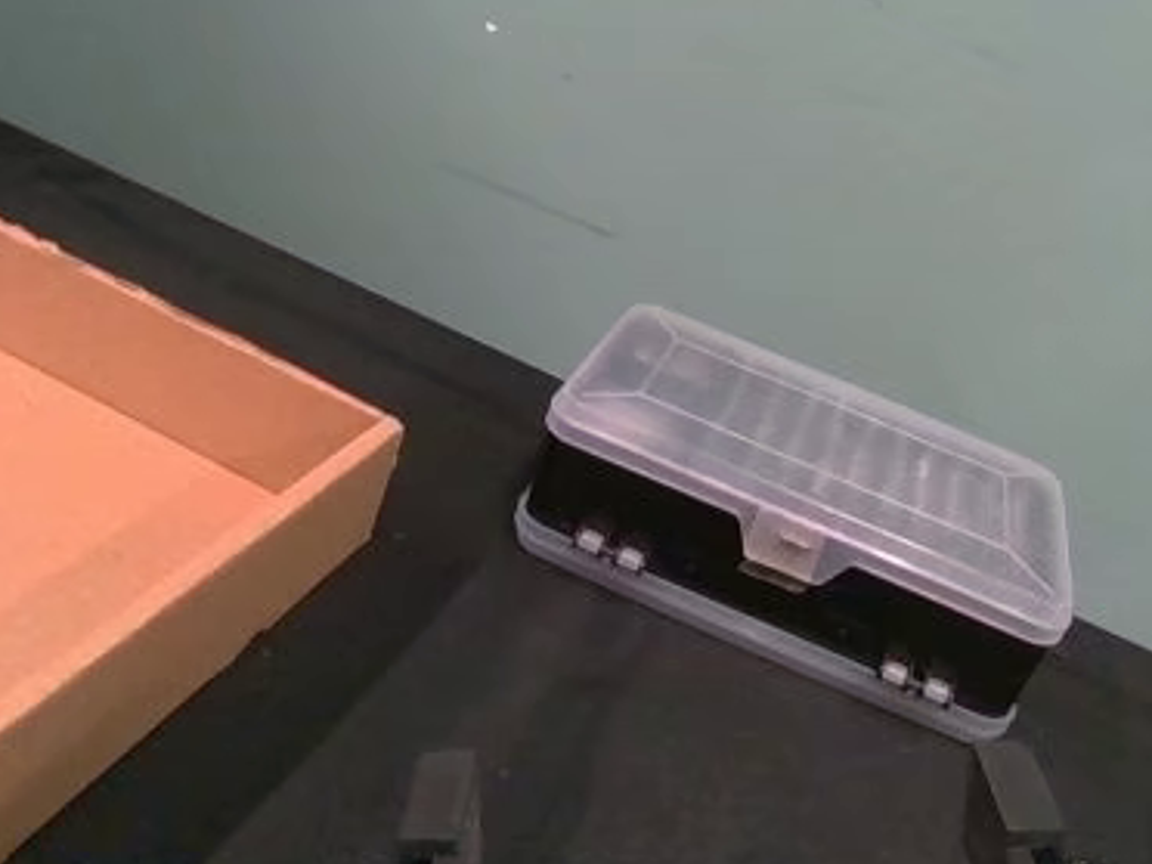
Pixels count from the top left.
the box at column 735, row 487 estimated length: 14.9cm
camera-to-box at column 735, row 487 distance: 33.6cm
